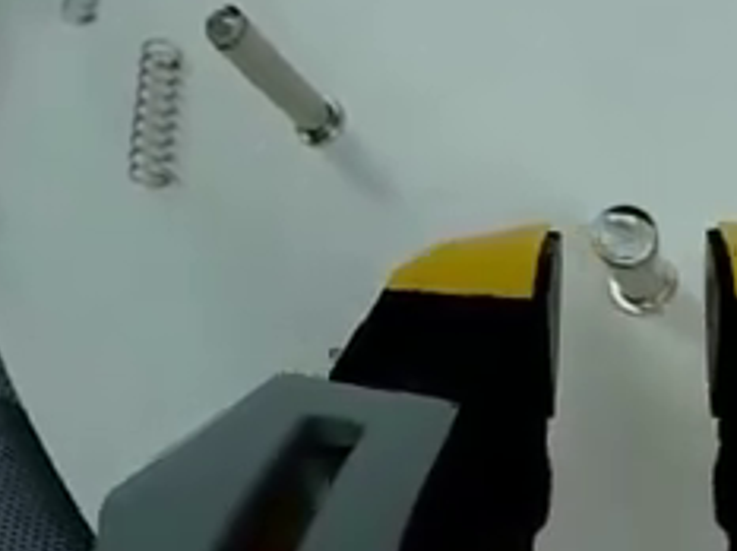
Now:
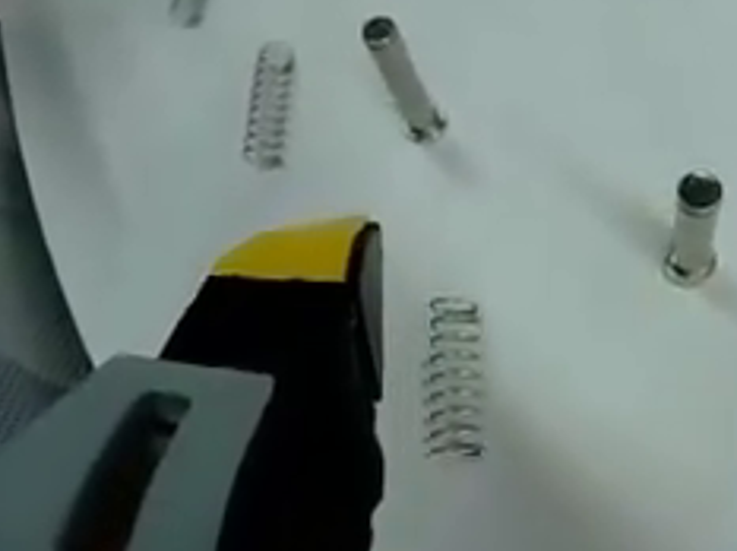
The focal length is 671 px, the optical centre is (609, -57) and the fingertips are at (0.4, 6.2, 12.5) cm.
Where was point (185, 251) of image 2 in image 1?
[85, 287]
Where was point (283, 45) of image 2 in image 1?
[168, 39]
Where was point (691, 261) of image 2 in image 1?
[642, 288]
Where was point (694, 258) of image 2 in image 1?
[645, 285]
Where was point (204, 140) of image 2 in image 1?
[95, 154]
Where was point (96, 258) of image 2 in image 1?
[5, 297]
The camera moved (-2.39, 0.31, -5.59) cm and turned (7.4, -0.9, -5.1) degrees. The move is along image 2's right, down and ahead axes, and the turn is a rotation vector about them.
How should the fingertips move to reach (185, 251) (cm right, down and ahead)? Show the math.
In image 1: (85, 287)
Lens distortion: too large to triangulate
Depth: about 19.6 cm
Right of the camera: about -16.0 cm
Down from the camera: about 11.6 cm
From the fingertips = (right, down, depth) - fingertips = (-16.0, 11.6, 19.6) - (0.4, 6.2, 12.5) = (-16.4, 5.4, 7.1) cm
If I closed now, would that point be between the fingertips? no
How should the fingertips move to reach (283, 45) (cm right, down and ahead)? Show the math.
In image 1: (168, 39)
Lens distortion: too large to triangulate
Depth: about 27.0 cm
Right of the camera: about -14.5 cm
Down from the camera: about 4.6 cm
From the fingertips = (right, down, depth) - fingertips = (-14.5, 4.6, 27.0) - (0.4, 6.2, 12.5) = (-14.9, -1.6, 14.5) cm
If I closed now, would that point be between the fingertips? no
